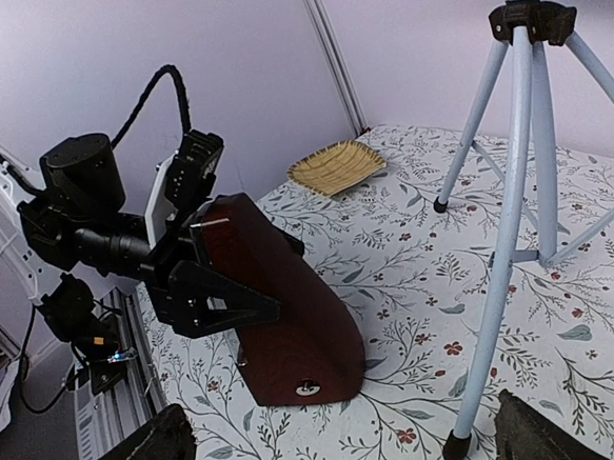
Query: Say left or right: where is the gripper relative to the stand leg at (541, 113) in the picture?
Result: Left
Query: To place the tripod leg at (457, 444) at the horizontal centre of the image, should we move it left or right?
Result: Left
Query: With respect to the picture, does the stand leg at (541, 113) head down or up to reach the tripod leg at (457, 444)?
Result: Down
